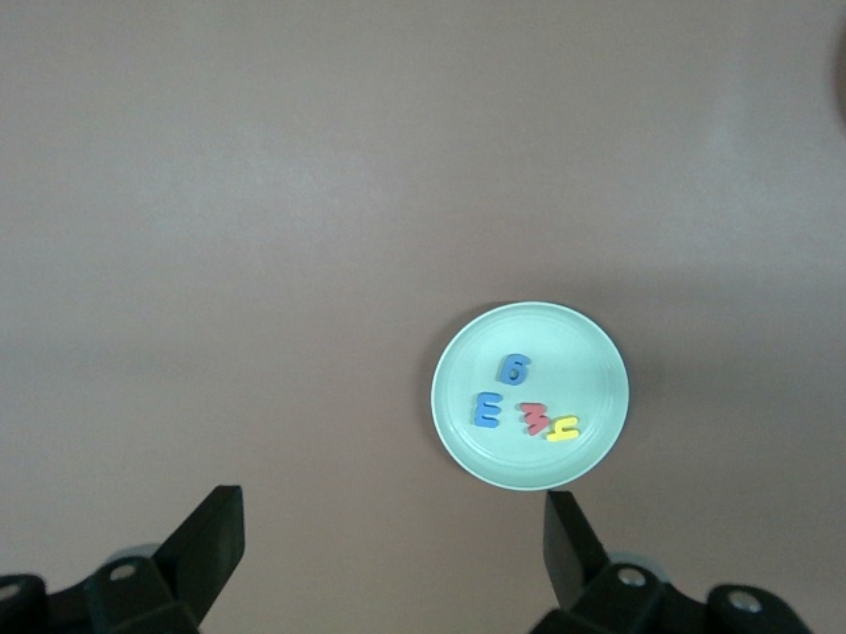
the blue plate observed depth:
54 centimetres.
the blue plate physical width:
20 centimetres.
